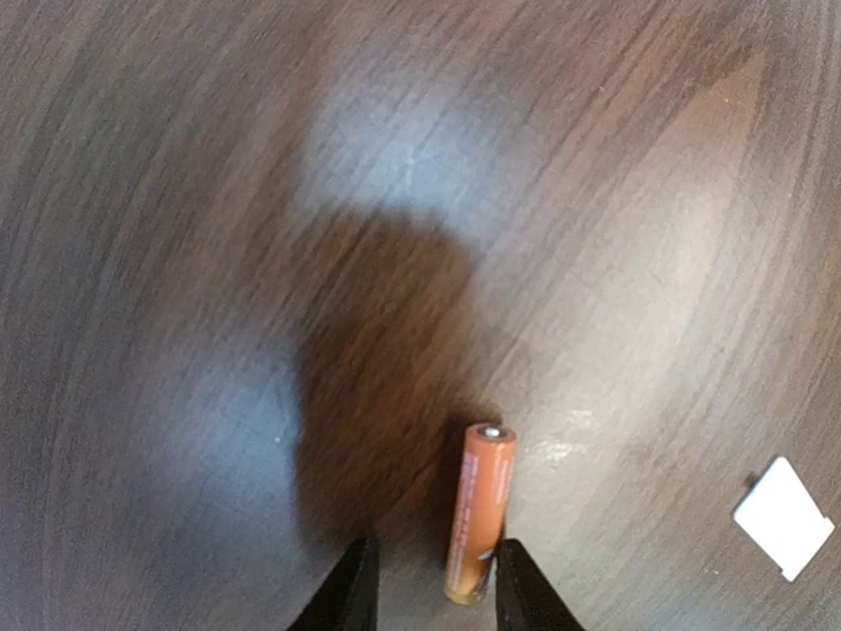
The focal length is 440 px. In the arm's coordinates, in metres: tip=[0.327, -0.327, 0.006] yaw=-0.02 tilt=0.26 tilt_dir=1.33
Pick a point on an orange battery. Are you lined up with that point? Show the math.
Orange battery: at (476, 514)
Spot straight below the gripper: (436, 558)
Gap right in the image ~ 0.008 m
Gap up in the image ~ 0.016 m
Image right, in the arm's axes = (cos(yaw), sin(yaw)) = (cos(-0.02), sin(-0.02)) = (1.000, -0.020)
Image up, in the arm's axes = (-sin(yaw), cos(yaw)) = (0.020, 1.000)
Move = gap right * image right + gap up * image up = 0.008 * (1.000, -0.020) + 0.016 * (0.020, 1.000) = (0.008, 0.016) m
Goal = tip + move = (0.327, -0.327) + (0.008, 0.016) = (0.335, -0.311) m
Distance to move = sqrt(0.008**2 + 0.016**2) = 0.018 m
Lined up (within 0.02 m)? 0.018 < 0.02, so yes
